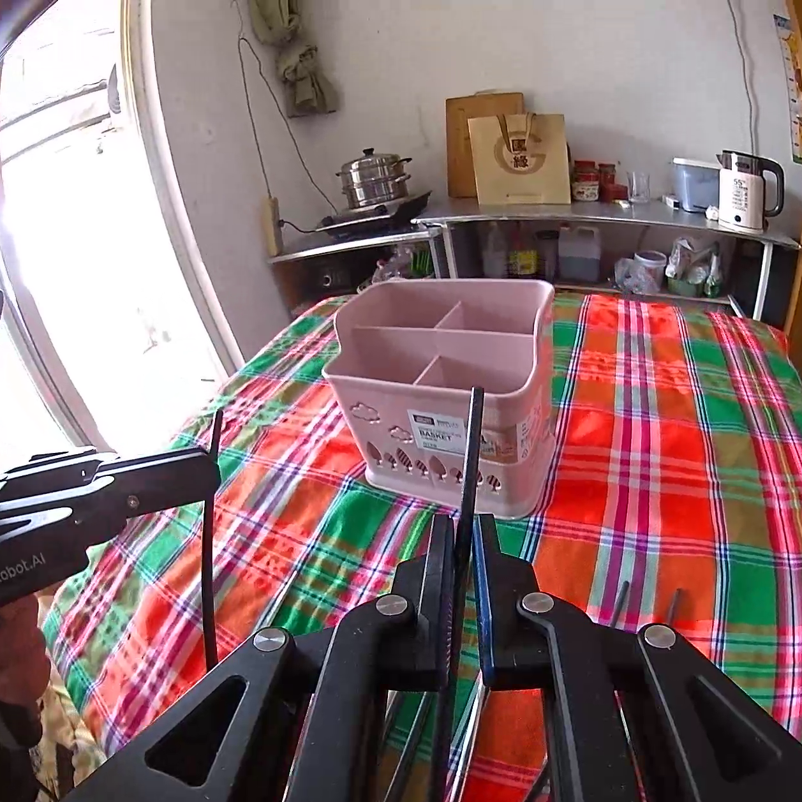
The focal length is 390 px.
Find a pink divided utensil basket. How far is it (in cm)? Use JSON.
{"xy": [420, 341], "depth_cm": 26.5}
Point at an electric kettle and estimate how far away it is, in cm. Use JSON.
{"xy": [742, 185], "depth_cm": 69.5}
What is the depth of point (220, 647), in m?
0.216
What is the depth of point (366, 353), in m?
0.291
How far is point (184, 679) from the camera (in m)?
0.193
